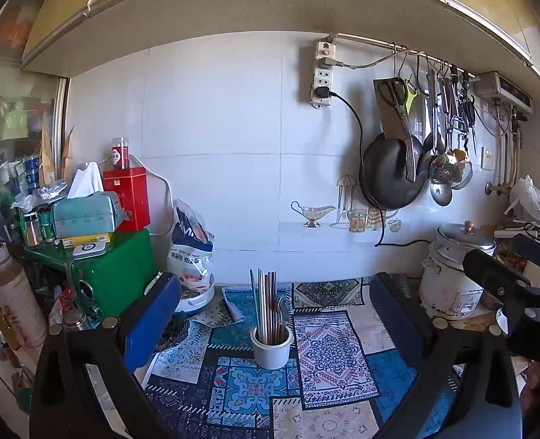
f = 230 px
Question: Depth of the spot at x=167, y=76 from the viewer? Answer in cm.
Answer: About 55.3 cm.

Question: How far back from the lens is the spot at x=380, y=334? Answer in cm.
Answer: About 53.7 cm.

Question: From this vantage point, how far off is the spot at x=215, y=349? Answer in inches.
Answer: About 20.0 in.

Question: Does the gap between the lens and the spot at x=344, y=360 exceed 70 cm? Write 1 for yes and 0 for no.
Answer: 0

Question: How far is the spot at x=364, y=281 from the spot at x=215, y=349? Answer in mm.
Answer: About 529 mm.

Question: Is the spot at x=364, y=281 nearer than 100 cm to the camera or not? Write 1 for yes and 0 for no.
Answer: 1

